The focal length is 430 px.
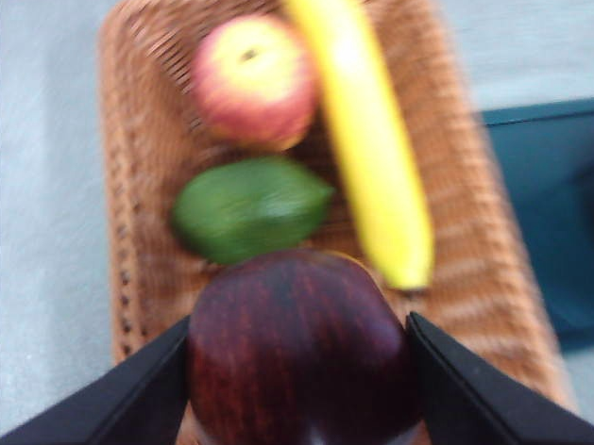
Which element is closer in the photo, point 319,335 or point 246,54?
point 319,335

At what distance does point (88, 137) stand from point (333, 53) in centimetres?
17.6

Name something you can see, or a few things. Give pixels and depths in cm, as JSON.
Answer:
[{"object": "plum", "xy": [302, 352], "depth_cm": 9.0}, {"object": "basket", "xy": [136, 186], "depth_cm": 22.4}]

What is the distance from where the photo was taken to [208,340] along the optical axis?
98 mm

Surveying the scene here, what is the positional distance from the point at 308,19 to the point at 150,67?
0.100 metres

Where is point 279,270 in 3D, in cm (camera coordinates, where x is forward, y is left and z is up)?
(10.5, 0.4, -1.2)

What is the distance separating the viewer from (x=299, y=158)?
27.5 cm

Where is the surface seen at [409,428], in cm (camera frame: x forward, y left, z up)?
(9.6, -2.5, -4.6)

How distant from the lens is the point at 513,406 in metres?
0.075

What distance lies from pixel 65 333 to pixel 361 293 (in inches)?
8.70

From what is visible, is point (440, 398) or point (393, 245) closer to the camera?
point (440, 398)

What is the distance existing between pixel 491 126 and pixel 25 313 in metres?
0.326

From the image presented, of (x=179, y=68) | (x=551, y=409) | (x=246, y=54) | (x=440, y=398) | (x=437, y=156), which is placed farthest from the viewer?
(x=179, y=68)

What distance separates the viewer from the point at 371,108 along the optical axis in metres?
0.234

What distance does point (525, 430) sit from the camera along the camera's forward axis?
0.226 ft

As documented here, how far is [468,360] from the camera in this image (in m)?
0.092

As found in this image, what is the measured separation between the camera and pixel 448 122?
238 millimetres

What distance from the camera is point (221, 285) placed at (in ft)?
0.354
